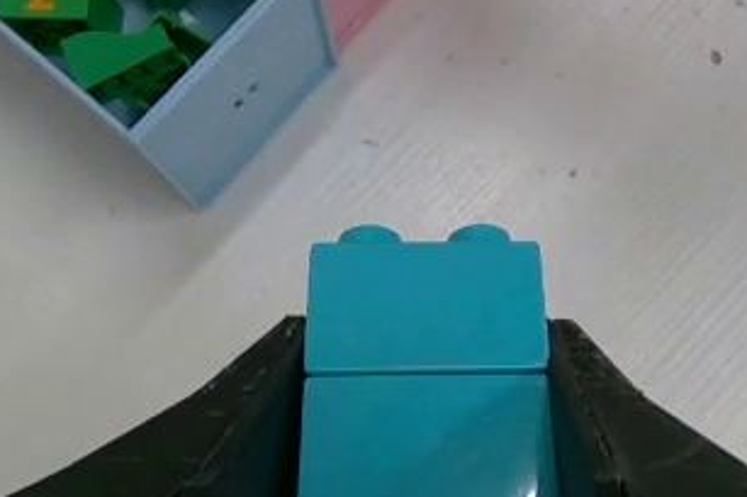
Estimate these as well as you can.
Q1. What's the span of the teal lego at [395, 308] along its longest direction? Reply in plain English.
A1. The estimate for the length of the teal lego at [395, 308] is 1.2 inches.

